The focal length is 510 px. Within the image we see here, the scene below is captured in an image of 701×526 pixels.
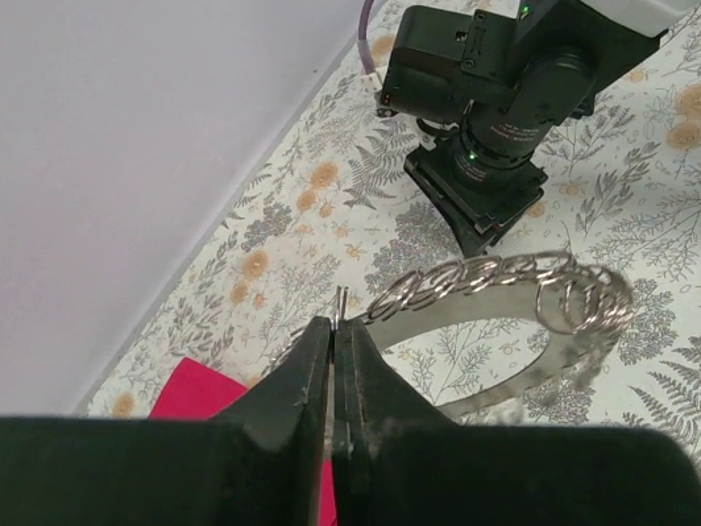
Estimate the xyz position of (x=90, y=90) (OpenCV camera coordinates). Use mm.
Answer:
(-296, -197, 575)

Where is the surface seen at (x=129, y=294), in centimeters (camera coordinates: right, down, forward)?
(-31.4, 4.5, 72.1)

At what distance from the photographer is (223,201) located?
0.747 m

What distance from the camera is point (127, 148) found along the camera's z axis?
2.072 ft

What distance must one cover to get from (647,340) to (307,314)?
337 mm

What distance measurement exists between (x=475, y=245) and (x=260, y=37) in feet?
1.450

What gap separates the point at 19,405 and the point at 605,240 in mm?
739

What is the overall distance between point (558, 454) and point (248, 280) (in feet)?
2.099

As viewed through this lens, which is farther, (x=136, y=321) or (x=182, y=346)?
(x=136, y=321)

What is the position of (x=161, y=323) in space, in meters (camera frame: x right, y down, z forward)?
(-0.261, 0.084, 0.702)

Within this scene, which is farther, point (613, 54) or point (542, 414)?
point (542, 414)

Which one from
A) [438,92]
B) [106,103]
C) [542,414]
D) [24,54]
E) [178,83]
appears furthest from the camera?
[178,83]

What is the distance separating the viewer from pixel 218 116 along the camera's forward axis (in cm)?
69.8

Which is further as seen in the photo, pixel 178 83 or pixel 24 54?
pixel 178 83

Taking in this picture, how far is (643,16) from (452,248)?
31.5cm

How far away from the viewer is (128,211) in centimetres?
66.7

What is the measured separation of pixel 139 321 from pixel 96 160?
9.41 inches

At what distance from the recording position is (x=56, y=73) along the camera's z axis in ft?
1.787

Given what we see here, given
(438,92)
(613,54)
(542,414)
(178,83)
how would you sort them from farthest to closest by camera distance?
(178,83)
(542,414)
(438,92)
(613,54)

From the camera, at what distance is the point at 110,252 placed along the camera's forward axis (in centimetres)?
67.4

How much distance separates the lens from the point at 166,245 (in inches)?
28.66

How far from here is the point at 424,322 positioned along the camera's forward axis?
0.513ft

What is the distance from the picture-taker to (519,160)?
375 mm
